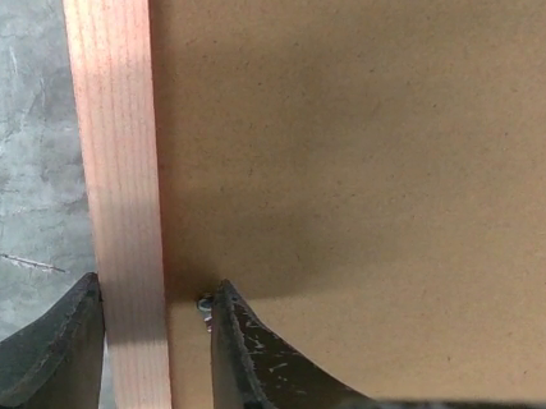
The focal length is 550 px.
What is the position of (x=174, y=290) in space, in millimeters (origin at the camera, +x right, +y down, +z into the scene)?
(-28, 25, 155)

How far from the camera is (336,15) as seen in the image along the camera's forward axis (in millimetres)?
128

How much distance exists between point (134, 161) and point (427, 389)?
13.2cm

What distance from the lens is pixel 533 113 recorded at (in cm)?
15.2

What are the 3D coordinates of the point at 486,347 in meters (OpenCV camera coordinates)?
(0.069, 0.047, 0.191)

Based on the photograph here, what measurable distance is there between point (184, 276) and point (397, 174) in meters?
0.063

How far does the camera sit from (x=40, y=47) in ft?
0.389

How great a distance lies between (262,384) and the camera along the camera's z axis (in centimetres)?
8.0

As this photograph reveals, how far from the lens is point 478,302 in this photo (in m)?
0.181

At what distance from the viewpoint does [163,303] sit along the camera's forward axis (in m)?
0.142

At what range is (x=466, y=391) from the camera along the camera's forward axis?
0.655 ft

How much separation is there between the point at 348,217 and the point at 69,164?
76mm

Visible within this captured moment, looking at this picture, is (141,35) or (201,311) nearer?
(141,35)

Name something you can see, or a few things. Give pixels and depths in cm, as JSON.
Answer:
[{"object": "board", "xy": [436, 104], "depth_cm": 14.4}]

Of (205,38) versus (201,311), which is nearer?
(205,38)

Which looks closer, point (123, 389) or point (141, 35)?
point (141, 35)

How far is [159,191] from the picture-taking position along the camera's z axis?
0.420 feet

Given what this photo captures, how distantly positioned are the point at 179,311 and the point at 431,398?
9.7 centimetres
